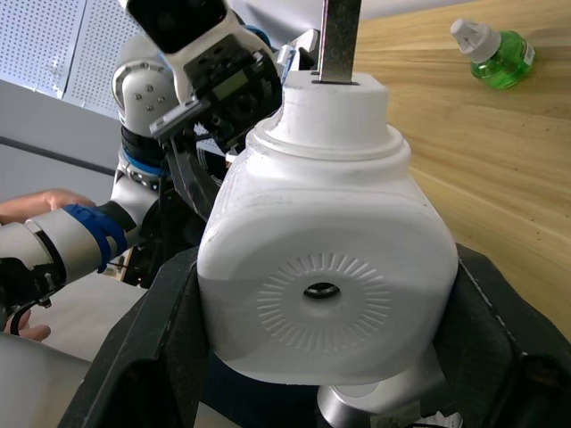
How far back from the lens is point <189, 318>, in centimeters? about 7.1 cm
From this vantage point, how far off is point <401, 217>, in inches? about 2.6 in
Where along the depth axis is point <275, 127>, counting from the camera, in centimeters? about 7.7 cm
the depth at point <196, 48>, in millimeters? about 164 mm
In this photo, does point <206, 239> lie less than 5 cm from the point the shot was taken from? nope
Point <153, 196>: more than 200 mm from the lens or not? yep
